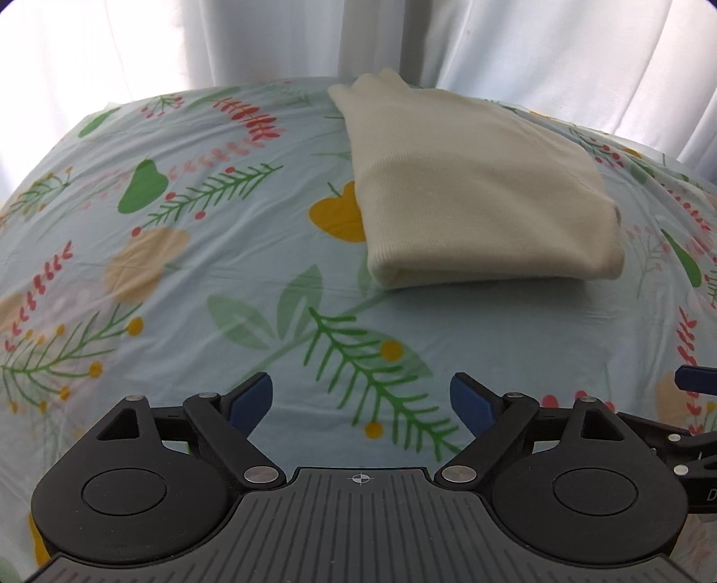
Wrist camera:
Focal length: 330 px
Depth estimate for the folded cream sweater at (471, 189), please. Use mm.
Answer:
around 208 mm
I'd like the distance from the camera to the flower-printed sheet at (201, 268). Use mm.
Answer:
around 221 mm
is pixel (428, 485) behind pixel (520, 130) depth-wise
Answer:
no
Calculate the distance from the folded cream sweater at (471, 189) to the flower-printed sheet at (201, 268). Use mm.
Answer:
around 194 mm
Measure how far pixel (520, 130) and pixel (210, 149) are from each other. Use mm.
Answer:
around 306 mm
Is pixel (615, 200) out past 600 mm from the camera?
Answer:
no
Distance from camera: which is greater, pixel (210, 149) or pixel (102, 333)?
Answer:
pixel (210, 149)
